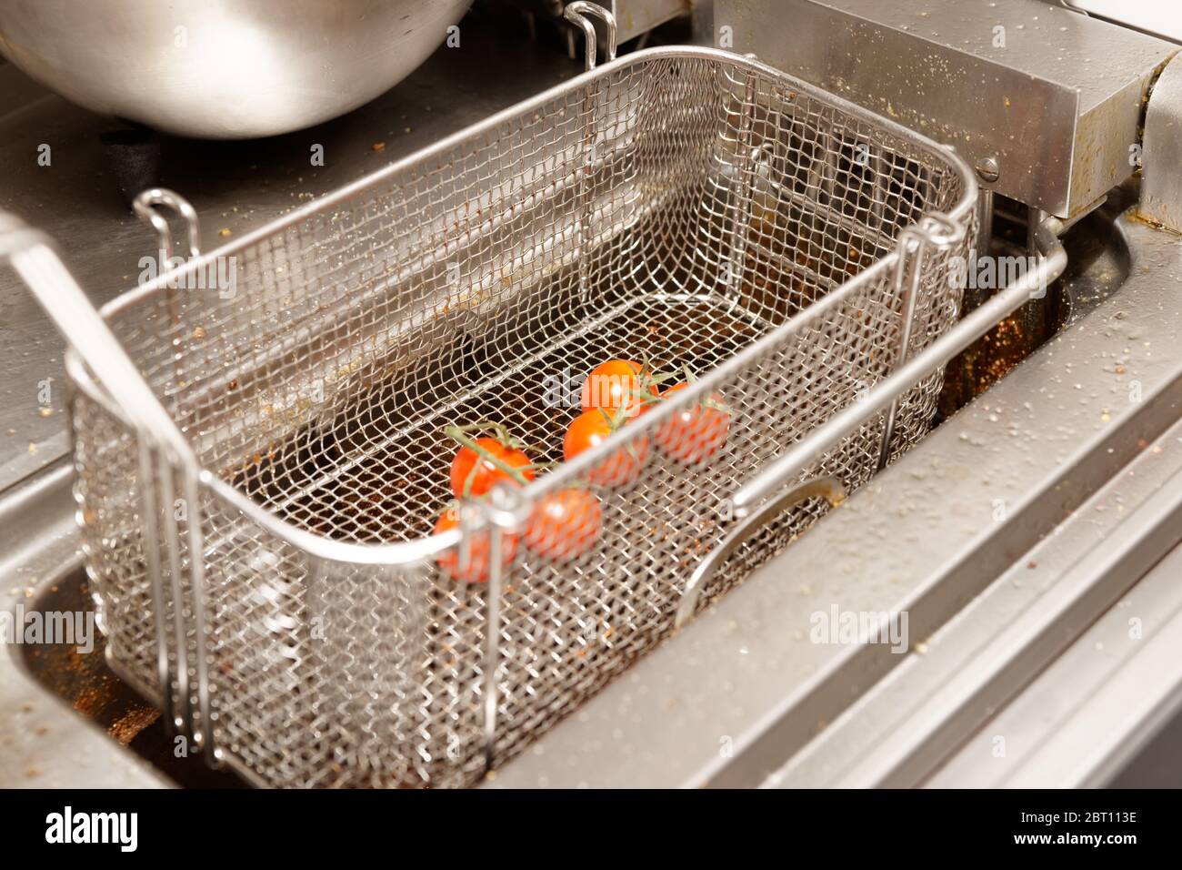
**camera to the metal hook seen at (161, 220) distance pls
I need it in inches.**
The distance between the lens and the metal hook seen at (161, 220) is 27.4 in.

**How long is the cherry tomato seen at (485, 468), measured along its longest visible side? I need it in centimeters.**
Along its longest axis, the cherry tomato seen at (485, 468) measures 2.8 cm.

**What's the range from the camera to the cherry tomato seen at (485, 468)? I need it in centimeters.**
Seen from the camera, the cherry tomato seen at (485, 468) lies at a depth of 73.3 cm.

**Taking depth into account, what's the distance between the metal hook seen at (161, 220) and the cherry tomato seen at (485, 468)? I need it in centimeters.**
In the real scene, the metal hook seen at (161, 220) and the cherry tomato seen at (485, 468) are separated by 13.7 cm, point to point.

